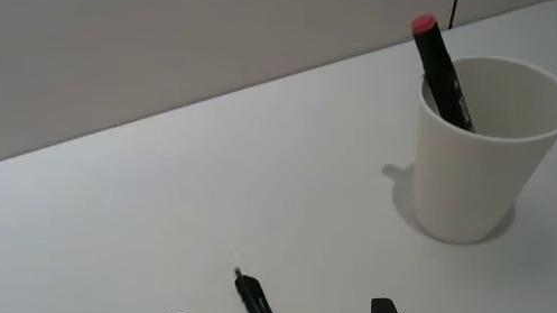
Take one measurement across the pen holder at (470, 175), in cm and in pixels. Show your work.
Physical size ≈ 12.7 cm
Edges: (415, 217), (525, 62)
Size in the image = √((525 - 415)² + (217 - 62)²) = 190 px
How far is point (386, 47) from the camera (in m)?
0.534
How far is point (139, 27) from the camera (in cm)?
40.9
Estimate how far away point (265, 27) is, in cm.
45.8
